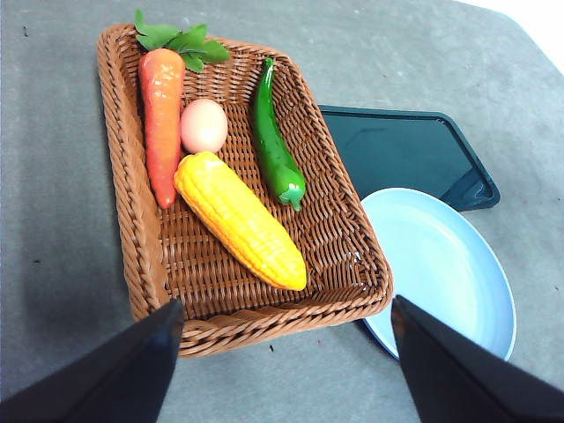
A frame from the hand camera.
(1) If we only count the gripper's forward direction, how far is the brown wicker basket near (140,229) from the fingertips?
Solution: 135 mm
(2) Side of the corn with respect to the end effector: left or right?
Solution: left
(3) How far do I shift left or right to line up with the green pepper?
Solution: left: 13 mm
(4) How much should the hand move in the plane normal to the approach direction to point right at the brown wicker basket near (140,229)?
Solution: left: 97 mm; down: 31 mm
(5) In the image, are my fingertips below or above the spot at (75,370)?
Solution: above
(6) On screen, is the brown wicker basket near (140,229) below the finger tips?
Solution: no
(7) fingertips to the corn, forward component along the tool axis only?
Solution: 179 mm
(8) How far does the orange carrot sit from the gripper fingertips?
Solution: 265 mm
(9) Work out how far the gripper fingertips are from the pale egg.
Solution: 266 mm
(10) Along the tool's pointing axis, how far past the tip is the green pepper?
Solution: 278 mm
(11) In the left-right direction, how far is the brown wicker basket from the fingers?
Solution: left: 97 mm
